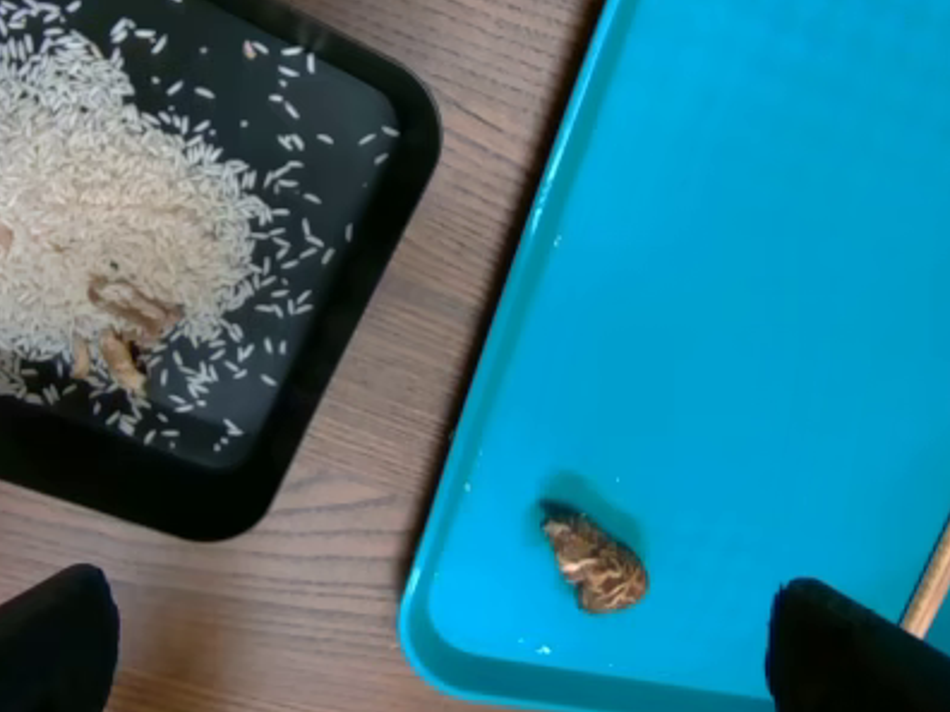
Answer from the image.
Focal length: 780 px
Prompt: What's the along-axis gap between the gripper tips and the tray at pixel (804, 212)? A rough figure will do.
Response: 24 cm more.

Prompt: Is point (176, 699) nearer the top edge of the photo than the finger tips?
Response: No.

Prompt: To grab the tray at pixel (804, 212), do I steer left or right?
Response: The tray at pixel (804, 212)? right.

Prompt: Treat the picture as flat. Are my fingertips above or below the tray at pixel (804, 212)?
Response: In the picture, the fingertips are below the tray at pixel (804, 212).

